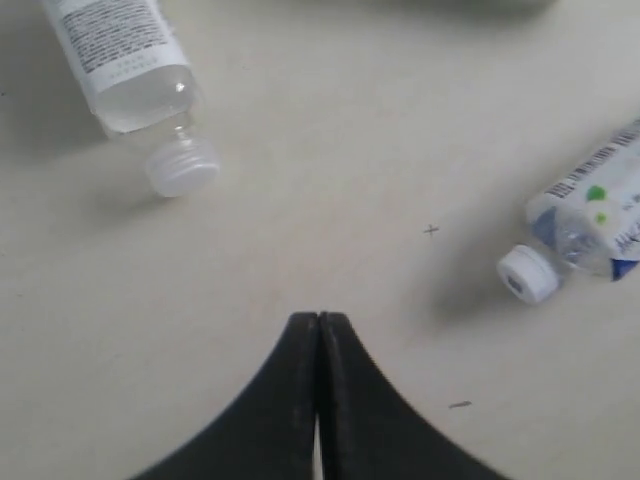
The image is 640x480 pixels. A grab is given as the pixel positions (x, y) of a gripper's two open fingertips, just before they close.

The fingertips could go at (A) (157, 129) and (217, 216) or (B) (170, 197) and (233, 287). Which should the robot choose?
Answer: A

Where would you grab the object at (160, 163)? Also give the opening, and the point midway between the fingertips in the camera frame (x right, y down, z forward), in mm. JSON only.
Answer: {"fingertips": [[118, 203], [253, 141]], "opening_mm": 88, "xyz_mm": [-80, -28, 301]}

